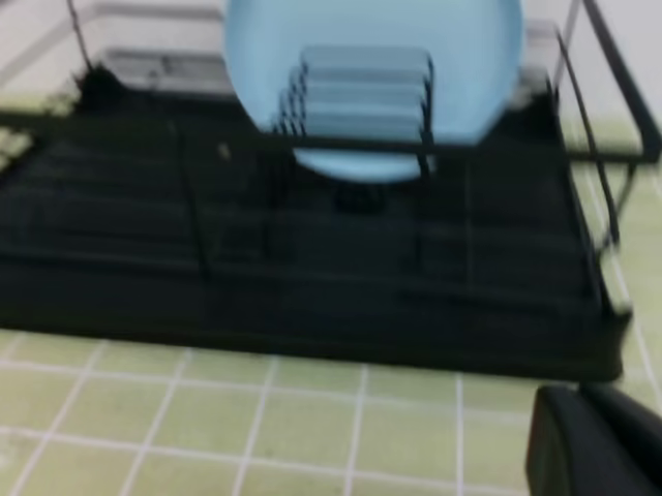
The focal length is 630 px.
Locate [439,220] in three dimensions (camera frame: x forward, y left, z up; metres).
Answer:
(0.434, -0.082, 0.032)

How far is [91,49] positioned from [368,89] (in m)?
0.30

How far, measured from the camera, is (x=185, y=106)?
22.29 inches

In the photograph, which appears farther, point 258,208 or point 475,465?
point 258,208

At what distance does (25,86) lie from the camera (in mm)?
621

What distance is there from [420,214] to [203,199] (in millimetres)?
156

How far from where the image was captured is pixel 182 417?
1.028ft

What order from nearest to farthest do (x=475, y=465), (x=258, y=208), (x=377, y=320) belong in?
1. (x=475, y=465)
2. (x=377, y=320)
3. (x=258, y=208)

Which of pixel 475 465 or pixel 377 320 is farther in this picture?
pixel 377 320

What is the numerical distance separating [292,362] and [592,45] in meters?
0.40

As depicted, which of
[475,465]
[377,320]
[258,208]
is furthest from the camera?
[258,208]

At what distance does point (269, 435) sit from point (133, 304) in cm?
12.3

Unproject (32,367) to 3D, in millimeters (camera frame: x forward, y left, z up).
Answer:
(341, 154, -54)

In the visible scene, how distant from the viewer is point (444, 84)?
1.445 ft

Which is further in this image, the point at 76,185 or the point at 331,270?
the point at 76,185

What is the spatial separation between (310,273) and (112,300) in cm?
12.0

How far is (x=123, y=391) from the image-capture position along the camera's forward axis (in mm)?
327

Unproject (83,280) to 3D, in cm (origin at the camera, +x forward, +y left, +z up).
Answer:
(38.9, 14.6, -0.9)

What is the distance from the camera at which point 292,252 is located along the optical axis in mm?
407

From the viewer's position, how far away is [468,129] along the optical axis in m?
0.43

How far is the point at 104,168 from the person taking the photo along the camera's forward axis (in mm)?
491

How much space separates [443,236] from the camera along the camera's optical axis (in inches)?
16.57

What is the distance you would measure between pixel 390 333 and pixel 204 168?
21.9 cm
